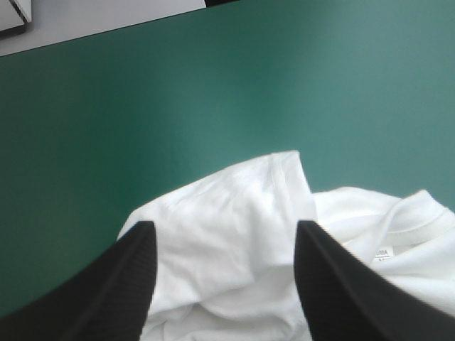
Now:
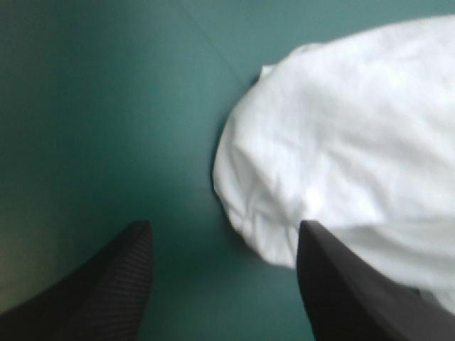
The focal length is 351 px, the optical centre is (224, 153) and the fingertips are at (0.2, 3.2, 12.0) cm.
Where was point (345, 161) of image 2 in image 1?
[171, 264]
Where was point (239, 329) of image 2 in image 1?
out of view
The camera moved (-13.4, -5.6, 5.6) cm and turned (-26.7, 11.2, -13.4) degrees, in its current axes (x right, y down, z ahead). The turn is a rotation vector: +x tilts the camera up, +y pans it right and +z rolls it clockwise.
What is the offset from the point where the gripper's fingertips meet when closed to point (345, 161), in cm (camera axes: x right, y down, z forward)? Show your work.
In image 1: (171, 264)
Lens distortion: small
Without the rotation = (171, 264) rotated by (26.7, -11.2, 13.4) degrees = (94, 75)
Disparity in x = 94 - 345 = -251 px
Pixels from centre = 94 - 224 = -130 px
Depth = (focal length · move right - pixels from centre · move ahead) / disparity = (351 · (-13.4) - (-130) · 5.6) / (-251) = (-4703.4 - (-728)) / (-251) = -3975.4 / (-251) = 15.8 cm
Right of the camera = (x - centre x) · depth / focal length = (345 - 224) · 15.8 / 351 = 5.4 cm
Down from the camera = (y - centre y) · depth / focal length = (161 - 153) · 15.8 / 351 = 0.4 cm
Offset = (right, down, depth) - fingertips = (5.4, 0.4, 15.8) - (0.2, 3.2, 12.0) = (5.2, -2.8, 3.8) cm
Is that point where the fingertips would close? no
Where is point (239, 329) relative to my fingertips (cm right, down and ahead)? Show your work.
In image 1: out of view, so can't triangulate
Estimated depth ≈ 16.8 cm
Right of the camera = (x - centre x) · depth / focal length = (239 - 224) · 16.8 / 351 = 0.7 cm
Down from the camera = (y - centre y) · depth / focal length = (329 - 153) · 16.8 / 351 = 8.4 cm
Offset = (right, down, depth) - fingertips = (0.7, 8.4, 16.8) - (0.2, 3.2, 12.0) = (0.5, 5.2, 4.8) cm
Is that point where the fingertips would close? no
